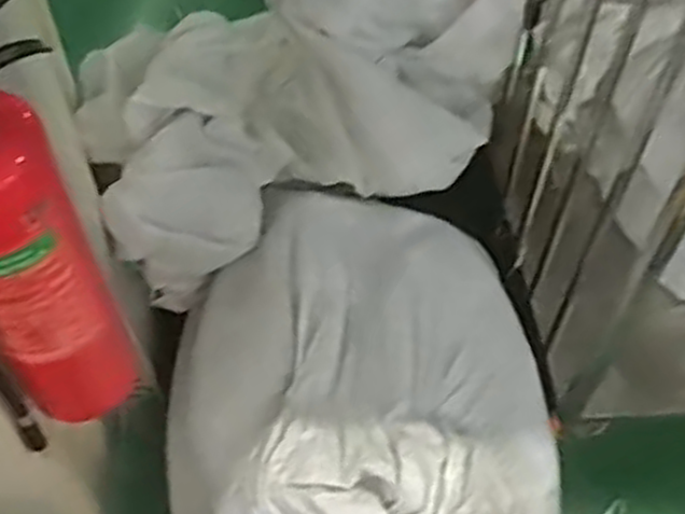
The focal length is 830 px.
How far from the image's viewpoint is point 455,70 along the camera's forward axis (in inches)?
52.64

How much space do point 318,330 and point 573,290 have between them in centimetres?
40.0

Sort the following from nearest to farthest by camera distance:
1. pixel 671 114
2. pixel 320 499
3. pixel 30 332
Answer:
pixel 30 332, pixel 320 499, pixel 671 114

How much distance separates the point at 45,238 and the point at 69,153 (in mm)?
495

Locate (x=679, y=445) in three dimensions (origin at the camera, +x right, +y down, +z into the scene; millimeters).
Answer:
(535, 301, 1352)

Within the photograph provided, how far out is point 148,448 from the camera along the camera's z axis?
1.574 m

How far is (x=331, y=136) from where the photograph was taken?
137.6cm

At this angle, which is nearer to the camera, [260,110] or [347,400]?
[347,400]

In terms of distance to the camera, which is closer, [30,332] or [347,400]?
[30,332]

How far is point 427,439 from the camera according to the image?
1.099 meters

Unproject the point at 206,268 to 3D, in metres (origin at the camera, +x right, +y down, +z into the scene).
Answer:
(-0.214, 0.018, 1.293)

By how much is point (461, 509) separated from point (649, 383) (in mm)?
598

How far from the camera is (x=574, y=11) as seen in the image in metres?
1.255

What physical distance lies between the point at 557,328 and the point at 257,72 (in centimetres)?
62.6

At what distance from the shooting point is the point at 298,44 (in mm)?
1340

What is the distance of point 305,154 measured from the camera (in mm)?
1388

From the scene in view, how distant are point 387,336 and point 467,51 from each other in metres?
0.473

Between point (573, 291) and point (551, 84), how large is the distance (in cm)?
31.3

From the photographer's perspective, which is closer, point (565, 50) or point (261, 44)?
point (565, 50)

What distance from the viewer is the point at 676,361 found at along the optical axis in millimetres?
1467

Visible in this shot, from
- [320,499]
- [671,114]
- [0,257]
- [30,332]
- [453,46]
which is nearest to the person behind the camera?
[0,257]

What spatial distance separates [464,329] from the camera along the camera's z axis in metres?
1.184

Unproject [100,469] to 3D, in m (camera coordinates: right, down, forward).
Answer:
(-0.469, 0.412, 1.561)
